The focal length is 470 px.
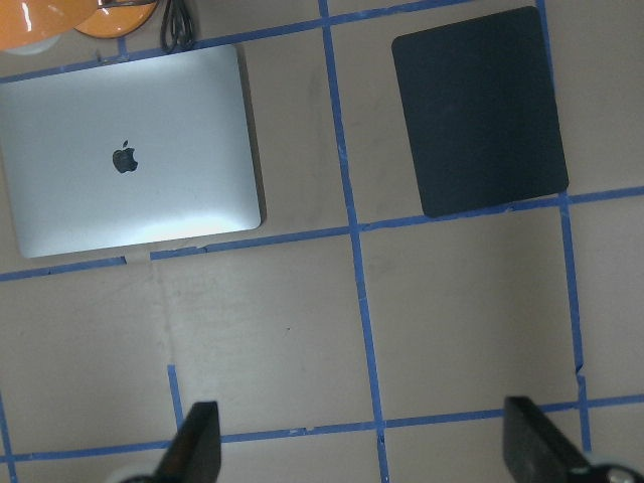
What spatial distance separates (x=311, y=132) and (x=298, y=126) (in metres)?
0.017

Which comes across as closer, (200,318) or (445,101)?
(445,101)

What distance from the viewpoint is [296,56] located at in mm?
533

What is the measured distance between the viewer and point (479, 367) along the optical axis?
54.6 cm

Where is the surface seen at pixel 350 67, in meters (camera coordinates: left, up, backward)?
(-0.030, 0.196, -0.529)

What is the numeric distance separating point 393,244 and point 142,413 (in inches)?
14.81

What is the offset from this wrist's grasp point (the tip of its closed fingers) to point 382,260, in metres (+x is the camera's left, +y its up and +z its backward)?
(-0.057, 0.036, -0.384)

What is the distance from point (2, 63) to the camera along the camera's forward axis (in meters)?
0.561

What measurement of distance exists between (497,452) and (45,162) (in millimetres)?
638

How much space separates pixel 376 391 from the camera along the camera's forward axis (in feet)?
1.832

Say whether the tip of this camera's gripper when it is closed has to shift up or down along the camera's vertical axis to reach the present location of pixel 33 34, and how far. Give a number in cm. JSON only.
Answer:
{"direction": "up", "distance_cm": 22.3}

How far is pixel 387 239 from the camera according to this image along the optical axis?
21.33 inches

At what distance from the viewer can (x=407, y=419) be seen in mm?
558

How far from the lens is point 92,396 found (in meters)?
0.588

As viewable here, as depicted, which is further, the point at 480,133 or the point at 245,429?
the point at 245,429

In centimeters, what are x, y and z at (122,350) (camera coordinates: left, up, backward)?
(25.0, -13.5, -58.0)

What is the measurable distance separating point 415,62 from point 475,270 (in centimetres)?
24.4

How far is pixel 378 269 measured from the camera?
0.546 meters

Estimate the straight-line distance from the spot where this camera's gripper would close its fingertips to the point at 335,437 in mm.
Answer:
445

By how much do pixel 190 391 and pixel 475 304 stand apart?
359mm

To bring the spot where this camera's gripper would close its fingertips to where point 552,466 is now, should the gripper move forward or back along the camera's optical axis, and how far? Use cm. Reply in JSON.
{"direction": "back", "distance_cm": 4.7}

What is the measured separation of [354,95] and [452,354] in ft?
1.051

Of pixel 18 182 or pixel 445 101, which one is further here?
pixel 18 182

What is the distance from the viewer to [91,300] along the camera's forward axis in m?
0.577

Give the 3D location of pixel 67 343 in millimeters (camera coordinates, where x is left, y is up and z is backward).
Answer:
(321, -128, -585)
